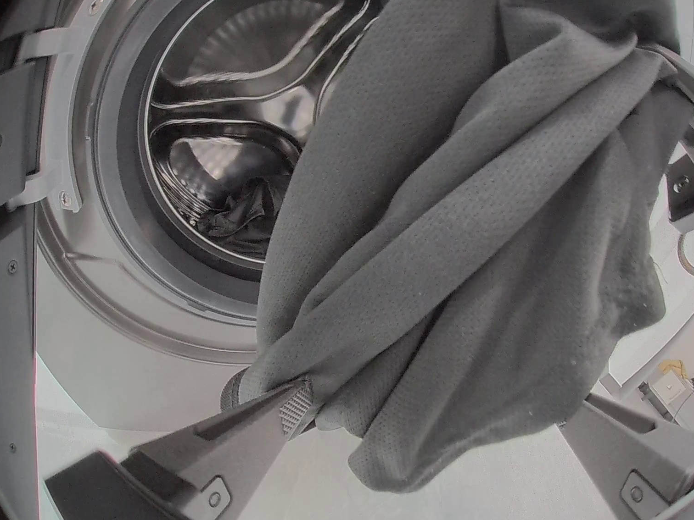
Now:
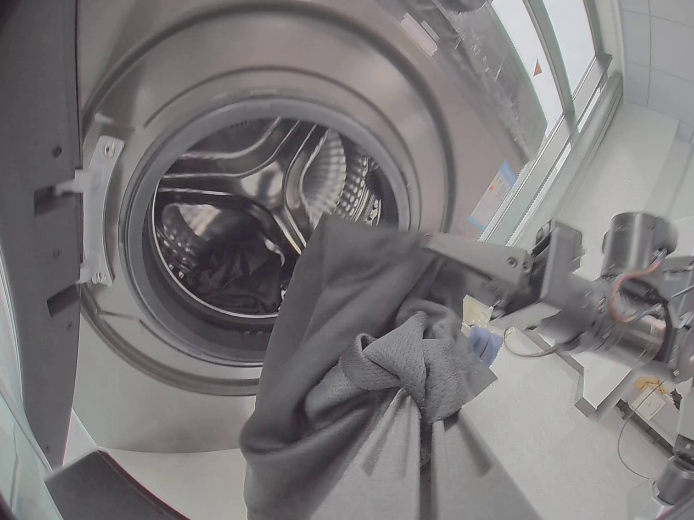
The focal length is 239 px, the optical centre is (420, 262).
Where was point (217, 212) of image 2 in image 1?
[236, 150]
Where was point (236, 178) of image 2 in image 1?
[259, 102]
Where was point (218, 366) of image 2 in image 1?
[230, 328]
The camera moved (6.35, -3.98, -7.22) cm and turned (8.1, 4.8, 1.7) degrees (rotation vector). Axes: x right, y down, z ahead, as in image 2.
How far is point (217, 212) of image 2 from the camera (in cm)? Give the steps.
Match in image 1: (236, 150)
Lens distortion: too large to triangulate
Estimated depth ≈ 37.2 cm
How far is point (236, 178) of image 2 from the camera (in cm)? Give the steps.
Match in image 1: (259, 102)
Lens distortion: too large to triangulate
Estimated depth ≈ 36.1 cm
